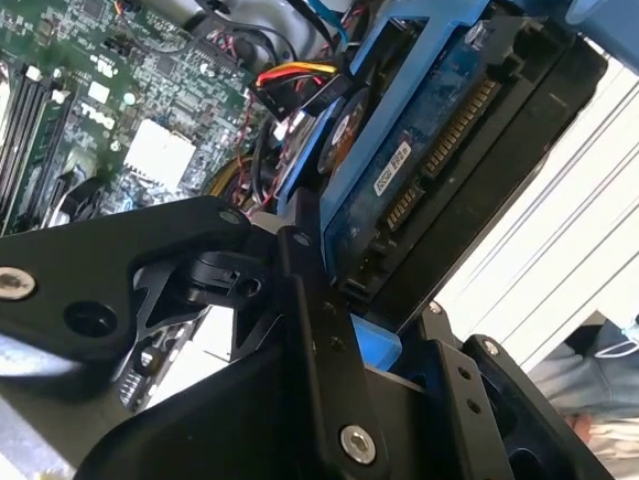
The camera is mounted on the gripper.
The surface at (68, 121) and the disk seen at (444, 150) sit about thirty-four centimetres from each other.
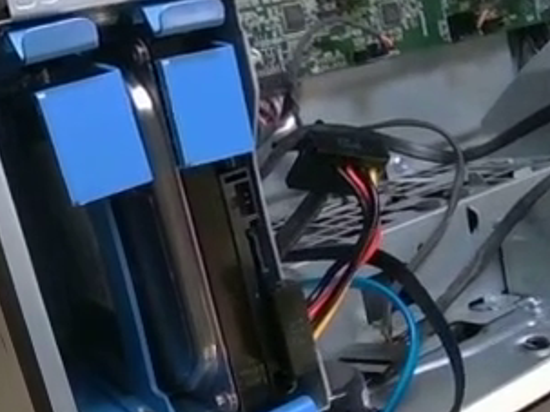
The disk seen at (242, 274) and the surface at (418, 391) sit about seven centimetres from each other.
